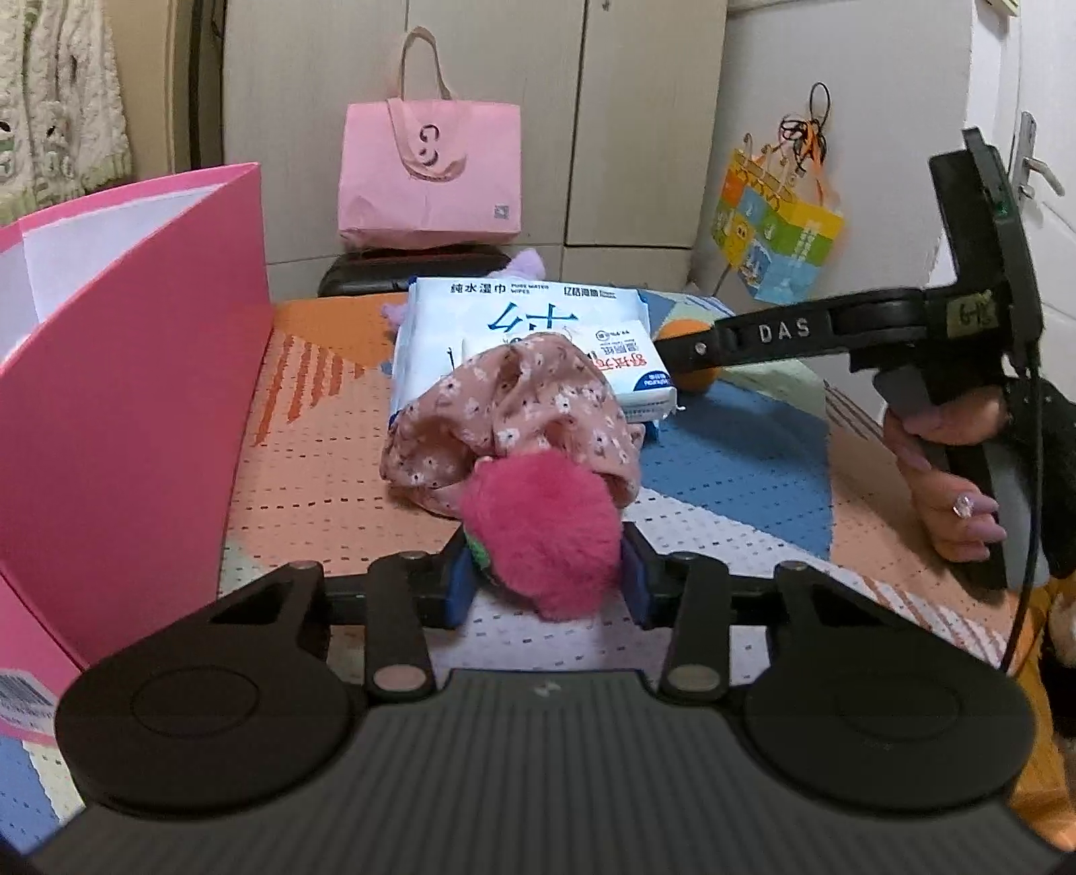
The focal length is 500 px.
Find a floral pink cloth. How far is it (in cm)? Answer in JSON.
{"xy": [536, 393], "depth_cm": 15.1}
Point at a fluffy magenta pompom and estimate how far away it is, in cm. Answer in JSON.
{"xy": [543, 517], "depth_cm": 12.8}
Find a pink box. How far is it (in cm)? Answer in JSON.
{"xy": [136, 311], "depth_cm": 9.4}
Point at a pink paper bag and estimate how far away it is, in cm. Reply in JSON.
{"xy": [428, 171], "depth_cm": 76.1}
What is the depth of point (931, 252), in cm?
52.7
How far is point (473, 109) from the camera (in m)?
0.76
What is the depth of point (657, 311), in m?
0.38
